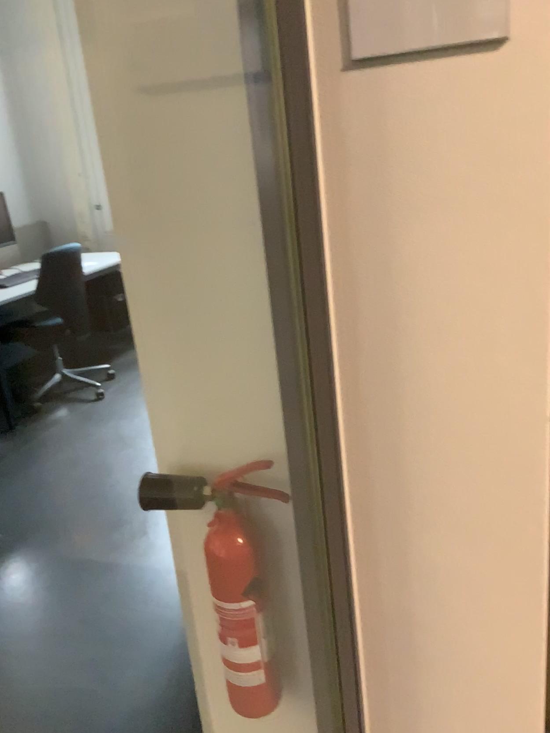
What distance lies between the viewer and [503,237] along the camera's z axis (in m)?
1.01

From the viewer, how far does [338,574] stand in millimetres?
1298

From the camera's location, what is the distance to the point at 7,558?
278cm

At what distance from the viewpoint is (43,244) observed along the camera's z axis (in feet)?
7.63

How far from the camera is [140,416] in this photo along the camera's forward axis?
2430mm

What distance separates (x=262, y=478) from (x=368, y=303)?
1.27 feet

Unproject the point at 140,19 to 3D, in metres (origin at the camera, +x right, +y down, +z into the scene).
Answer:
(-0.21, -0.53, 1.08)

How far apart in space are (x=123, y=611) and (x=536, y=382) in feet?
5.95

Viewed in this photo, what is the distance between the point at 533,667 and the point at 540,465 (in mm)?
398

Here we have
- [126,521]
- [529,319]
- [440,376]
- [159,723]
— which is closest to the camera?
[529,319]

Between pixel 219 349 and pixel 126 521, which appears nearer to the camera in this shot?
pixel 219 349

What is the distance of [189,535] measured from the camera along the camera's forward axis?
1378mm

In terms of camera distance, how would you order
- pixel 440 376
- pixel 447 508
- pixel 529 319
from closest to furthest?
pixel 529 319
pixel 440 376
pixel 447 508

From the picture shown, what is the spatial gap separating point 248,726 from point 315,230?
108 cm

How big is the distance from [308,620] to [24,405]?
65.1 inches

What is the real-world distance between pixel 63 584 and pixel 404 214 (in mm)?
2073

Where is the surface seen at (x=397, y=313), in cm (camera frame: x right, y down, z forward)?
(19, -8, 111)

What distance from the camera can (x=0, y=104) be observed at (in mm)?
2180

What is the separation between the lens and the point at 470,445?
1138 millimetres

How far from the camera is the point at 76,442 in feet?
8.38

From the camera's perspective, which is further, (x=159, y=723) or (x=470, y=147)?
(x=159, y=723)

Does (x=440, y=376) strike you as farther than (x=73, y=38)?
No

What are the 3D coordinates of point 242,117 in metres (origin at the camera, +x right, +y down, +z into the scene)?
(-0.05, -0.38, 1.09)
